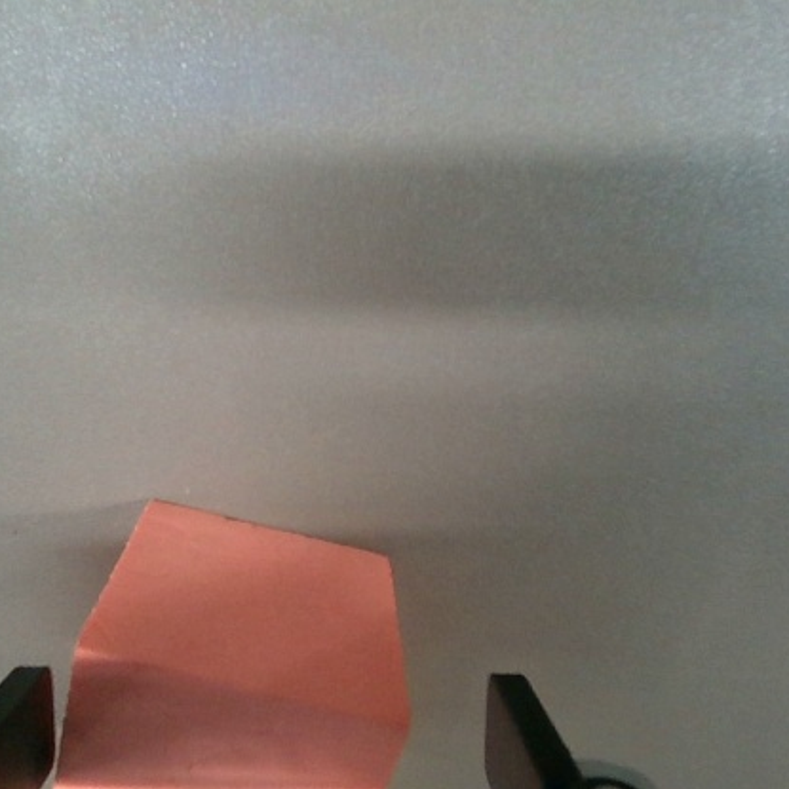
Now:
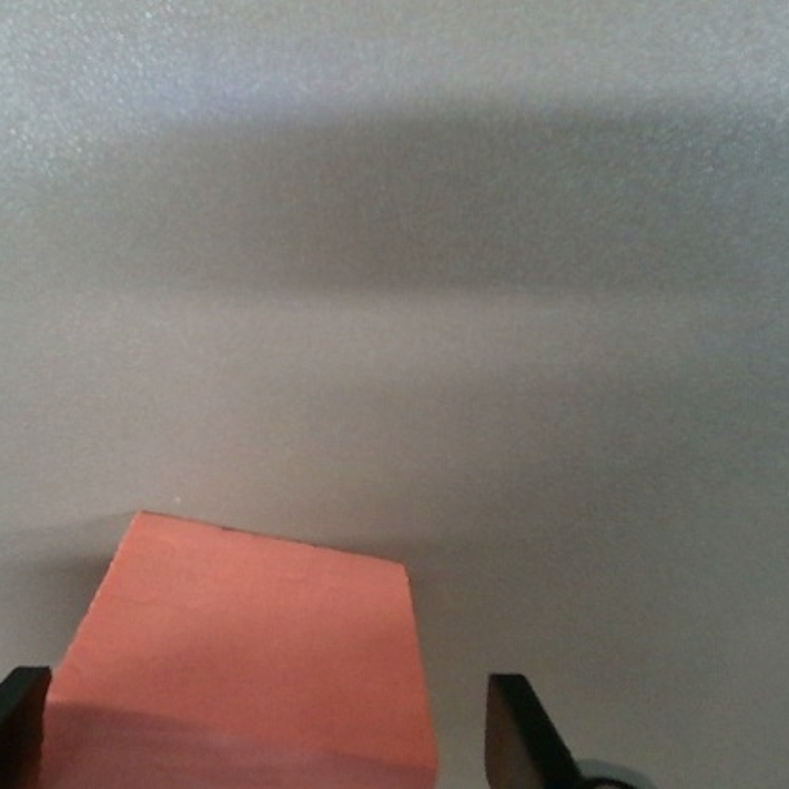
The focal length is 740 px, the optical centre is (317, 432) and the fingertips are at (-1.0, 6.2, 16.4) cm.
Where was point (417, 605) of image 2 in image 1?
[398, 592]
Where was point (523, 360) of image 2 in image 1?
[501, 376]
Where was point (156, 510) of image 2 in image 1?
[167, 499]
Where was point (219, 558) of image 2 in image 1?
[223, 543]
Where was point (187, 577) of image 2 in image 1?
[194, 557]
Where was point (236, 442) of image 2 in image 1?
[242, 440]
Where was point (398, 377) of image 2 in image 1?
[389, 387]
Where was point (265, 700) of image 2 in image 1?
[263, 661]
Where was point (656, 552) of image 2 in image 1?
[622, 551]
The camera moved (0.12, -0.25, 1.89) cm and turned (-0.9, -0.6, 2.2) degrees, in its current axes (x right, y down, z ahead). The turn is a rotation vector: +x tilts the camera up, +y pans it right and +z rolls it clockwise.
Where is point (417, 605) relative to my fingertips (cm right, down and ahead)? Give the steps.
In image 1: (398, 592)
Lens distortion: small
Corrected for the turn = (398, 592) rotated by (0.9, 0.6, -2.2) degrees = (411, 577)
Shift in y = 577 − 605 = -28 px
Pixels from centre = 577 − 432 = 145 px
Depth = (focal length × move down − pixels from centre × move ahead) / shift = (740 × (-0.25) − 145 × 1.89) / (-28) = (-185 − 274.05) / (-28) = -459.05 / (-28) = 16.4 cm
Right of the camera = (x − centre x) × depth / focal length = (417 − 317) × 16.4 / 740 = 2.2 cm
Down from the camera = (y − centre y) × depth / focal length = (605 − 432) × 16.4 / 740 = 3.8 cm
Offset = (right, down, depth) − fingertips = (2.2, 3.8, 16.4) − (-1.0, 6.2, 16.4) = (3.2, -2.4, 0.0) cm
Between the fingers? no
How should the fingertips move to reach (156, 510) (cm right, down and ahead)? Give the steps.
In image 1: (167, 499)
Lens distortion: small
Corrected for the turn = (167, 499) rotated by (0.9, 0.6, -2.2) degrees = (178, 493)
Shift in x = 178 − 156 = 22 px
Pixels from centre = 178 − 317 = -139 px
Depth = (focal length × move right − pixels from centre × move ahead) / shift = (740 × 0.12 − (-139) × 1.89) / 22 = (88.8 − (-262.71)) / 22 = 351.51 / 22 = 16.0 cm
Right of the camera = (x − centre x) × depth / focal length = (156 − 317) × 16.0 / 740 = -3.5 cm
Down from the camera = (y − centre y) × depth / focal length = (510 − 432) × 16.0 / 740 = 1.7 cm
Offset = (right, down, depth) − fingertips = (-3.5, 1.7, 16.0) − (-1.0, 6.2, 16.4) = (-2.5, -4.5, -0.4) cm
Between the fingers? no
